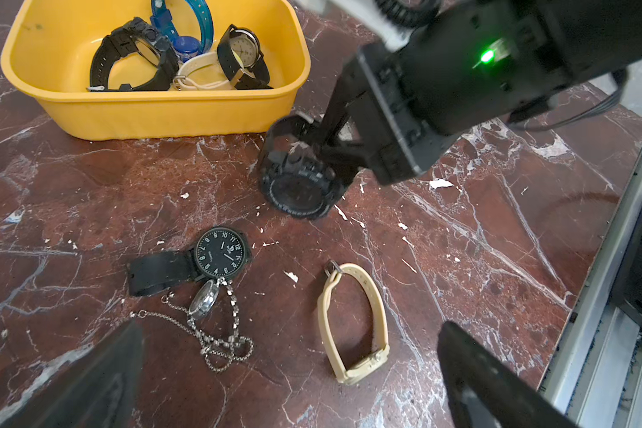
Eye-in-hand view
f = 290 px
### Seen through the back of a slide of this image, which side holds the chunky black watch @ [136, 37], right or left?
right

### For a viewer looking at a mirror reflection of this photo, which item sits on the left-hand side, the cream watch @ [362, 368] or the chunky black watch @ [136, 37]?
the cream watch

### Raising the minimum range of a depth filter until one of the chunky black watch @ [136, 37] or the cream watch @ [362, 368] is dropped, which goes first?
the cream watch

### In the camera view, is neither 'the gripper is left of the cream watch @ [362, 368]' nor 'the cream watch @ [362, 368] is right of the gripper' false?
yes

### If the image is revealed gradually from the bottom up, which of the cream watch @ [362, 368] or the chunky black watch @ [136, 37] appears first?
the cream watch

